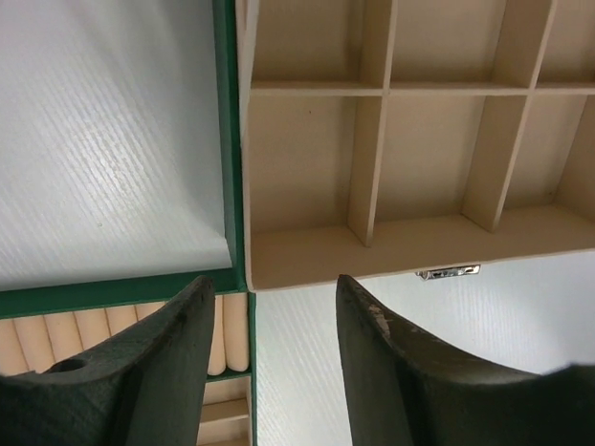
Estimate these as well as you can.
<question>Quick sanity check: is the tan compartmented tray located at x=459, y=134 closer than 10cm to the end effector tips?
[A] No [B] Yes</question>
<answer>A</answer>
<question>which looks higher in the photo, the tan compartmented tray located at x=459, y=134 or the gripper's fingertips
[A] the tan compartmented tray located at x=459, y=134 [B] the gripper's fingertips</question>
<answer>A</answer>
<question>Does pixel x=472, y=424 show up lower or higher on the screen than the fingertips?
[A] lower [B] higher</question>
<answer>A</answer>
